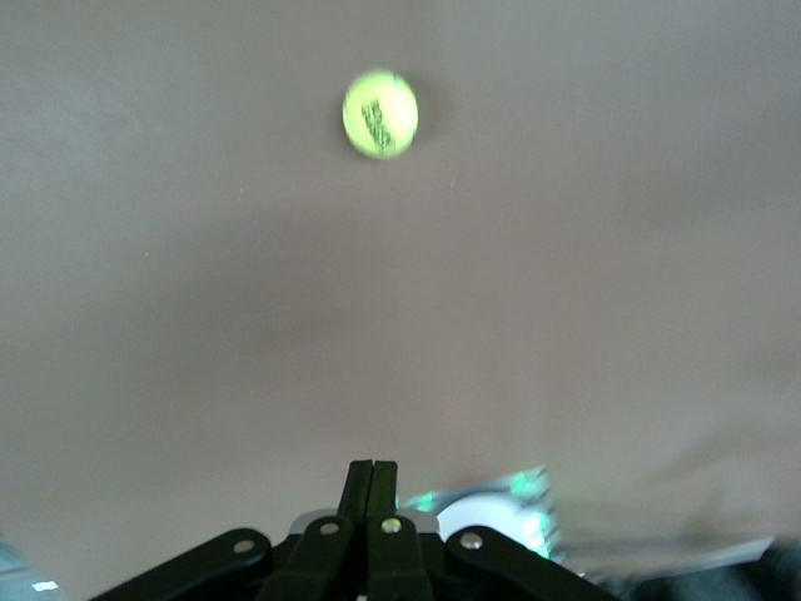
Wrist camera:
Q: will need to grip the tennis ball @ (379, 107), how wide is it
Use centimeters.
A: around 6.6 centimeters
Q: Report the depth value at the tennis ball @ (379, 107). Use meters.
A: around 0.420 meters
